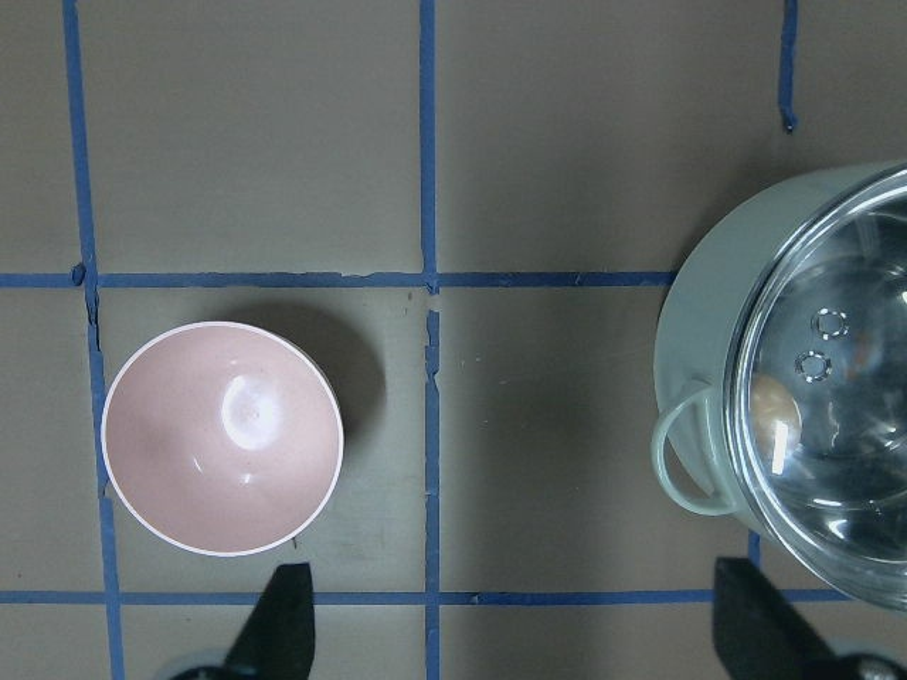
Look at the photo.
Along the gripper's pointing direction, the lid located at <817, 376> lies ahead of the fingertips by 28 centimetres.
For a straight-on approach to the lid located at <817, 376>, shift the end effector 22 centimetres right and 0 centimetres up.
